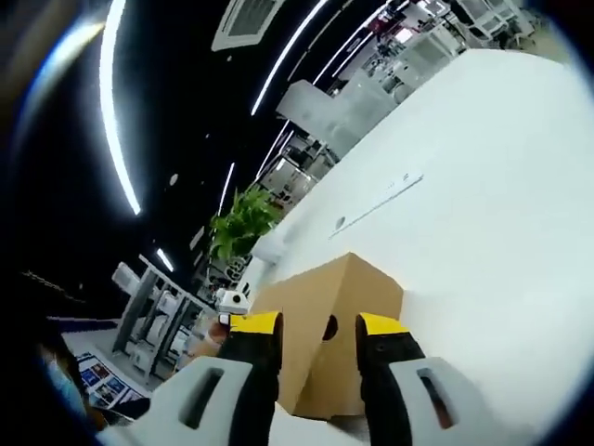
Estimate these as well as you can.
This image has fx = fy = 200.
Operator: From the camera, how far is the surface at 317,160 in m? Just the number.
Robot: 4.560
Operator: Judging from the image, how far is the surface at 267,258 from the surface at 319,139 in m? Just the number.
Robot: 4.375
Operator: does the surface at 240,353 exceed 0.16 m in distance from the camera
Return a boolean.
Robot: false
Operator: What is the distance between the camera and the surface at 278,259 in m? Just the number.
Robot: 0.774
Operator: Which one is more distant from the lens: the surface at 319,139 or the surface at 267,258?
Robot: surface at 319,139
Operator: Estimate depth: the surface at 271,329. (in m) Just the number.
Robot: 0.088
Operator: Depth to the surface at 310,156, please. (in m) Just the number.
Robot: 4.600
